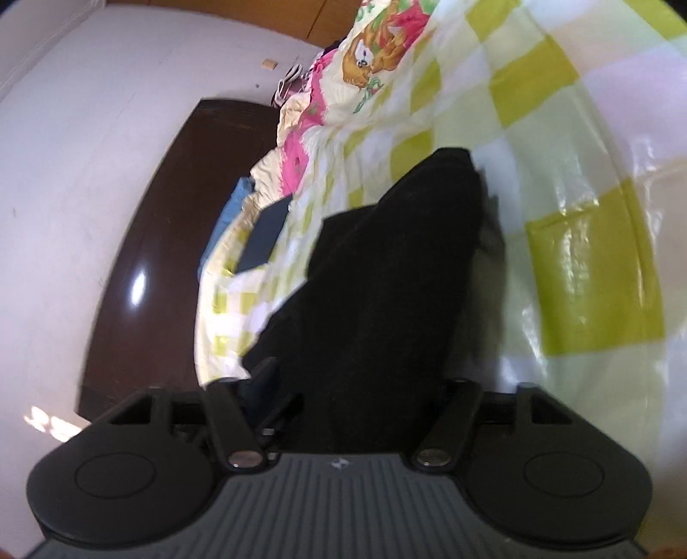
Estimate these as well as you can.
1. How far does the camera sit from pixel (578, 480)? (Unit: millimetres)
About 41 millimetres from the camera.
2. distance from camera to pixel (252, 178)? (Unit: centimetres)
98.9 centimetres from the camera.
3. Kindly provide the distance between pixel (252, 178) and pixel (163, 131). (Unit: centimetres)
That's roughly 73.1 centimetres.
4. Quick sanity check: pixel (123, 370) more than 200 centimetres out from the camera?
No.
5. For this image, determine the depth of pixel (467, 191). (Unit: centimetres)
11.8 centimetres from the camera.
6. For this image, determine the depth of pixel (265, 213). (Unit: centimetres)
88.9 centimetres, roughly.
